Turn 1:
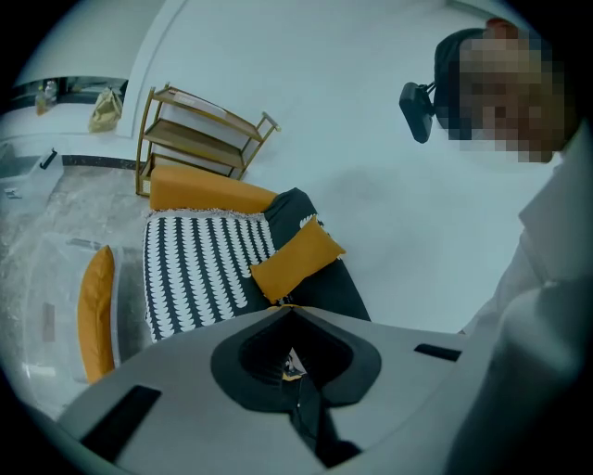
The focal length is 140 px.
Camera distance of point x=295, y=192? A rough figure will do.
74 cm

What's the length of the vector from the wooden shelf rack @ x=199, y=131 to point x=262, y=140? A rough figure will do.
48 cm

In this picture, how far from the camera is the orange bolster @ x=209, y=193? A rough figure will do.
49 cm

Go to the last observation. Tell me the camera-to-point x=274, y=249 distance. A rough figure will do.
74 cm

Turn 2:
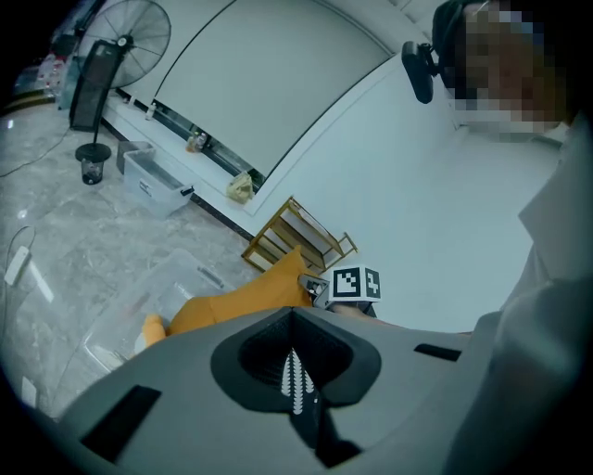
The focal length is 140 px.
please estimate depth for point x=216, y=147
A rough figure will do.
131 cm

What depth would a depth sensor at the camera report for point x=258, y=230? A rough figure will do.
140 cm

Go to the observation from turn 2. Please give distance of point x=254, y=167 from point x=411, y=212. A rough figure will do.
155 cm

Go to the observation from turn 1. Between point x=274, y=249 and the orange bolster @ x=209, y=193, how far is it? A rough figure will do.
41 cm

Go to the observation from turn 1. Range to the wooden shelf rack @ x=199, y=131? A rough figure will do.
70 cm

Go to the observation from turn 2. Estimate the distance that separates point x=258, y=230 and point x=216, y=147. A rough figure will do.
112 cm

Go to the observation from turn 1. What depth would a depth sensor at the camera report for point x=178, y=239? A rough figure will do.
43 cm

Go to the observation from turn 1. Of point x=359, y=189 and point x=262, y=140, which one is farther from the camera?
point x=262, y=140

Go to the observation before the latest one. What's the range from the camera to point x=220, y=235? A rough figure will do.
56 cm

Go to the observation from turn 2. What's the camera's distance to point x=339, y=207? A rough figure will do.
127 cm

